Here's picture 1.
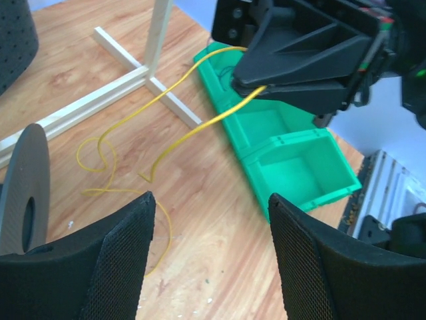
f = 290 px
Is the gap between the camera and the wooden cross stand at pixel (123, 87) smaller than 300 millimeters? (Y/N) N.
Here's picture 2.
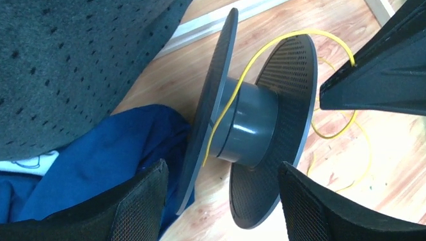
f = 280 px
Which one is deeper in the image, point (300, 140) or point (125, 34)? Point (125, 34).
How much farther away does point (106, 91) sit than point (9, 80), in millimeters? 168 millimeters.
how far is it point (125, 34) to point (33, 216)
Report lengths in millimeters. 202 millimeters.
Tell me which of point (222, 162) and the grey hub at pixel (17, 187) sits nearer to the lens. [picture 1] The grey hub at pixel (17, 187).
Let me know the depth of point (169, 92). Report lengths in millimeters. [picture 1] 529 millimeters.
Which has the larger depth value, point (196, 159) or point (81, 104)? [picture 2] Point (81, 104).
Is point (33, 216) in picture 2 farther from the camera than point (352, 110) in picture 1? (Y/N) N.
